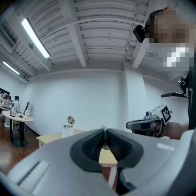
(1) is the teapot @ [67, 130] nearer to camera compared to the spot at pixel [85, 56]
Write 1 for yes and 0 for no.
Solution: 1
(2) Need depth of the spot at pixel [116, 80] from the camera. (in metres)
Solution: about 1.560 m
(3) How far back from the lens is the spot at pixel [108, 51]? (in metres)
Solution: about 1.336 m
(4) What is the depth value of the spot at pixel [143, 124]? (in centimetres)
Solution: about 15.0 cm
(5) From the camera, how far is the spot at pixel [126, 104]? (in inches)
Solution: about 49.2 in
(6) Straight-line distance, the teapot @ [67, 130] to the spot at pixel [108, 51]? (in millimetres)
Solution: about 1980 mm
